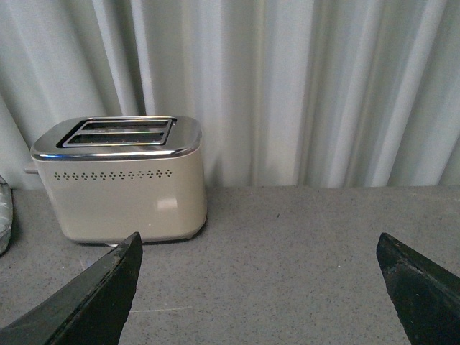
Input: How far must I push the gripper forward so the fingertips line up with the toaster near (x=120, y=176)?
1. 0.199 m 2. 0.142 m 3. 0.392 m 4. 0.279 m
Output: 4
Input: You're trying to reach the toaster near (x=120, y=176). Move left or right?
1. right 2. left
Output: 2
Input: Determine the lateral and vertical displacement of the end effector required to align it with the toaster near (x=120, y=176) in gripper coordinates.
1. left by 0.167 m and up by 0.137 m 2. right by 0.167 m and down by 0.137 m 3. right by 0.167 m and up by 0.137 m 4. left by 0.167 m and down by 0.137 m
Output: 4
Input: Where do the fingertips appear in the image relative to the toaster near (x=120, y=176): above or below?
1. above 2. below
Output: 2
